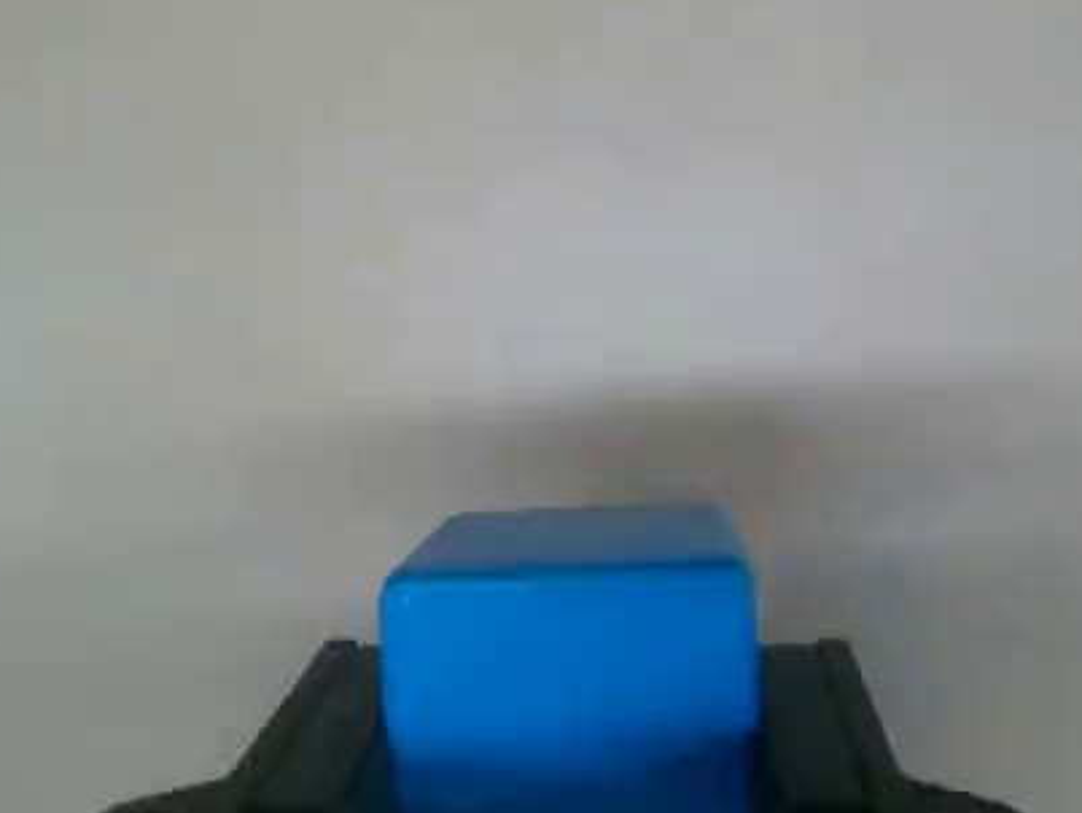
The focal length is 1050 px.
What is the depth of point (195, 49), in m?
0.292
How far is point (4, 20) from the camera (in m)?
0.292
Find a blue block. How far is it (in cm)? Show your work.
Pixel: (571, 650)
Opposite edges: (387, 724), (758, 709)
Size in the image = sqrt((758 - 387)**2 + (724 - 709)**2) = 371 px
Actual size ~ 4.3 cm
Depth = focal length * actual size / size in the image = 1050 * 4.3 / 371 = 12.2 cm
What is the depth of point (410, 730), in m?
0.121
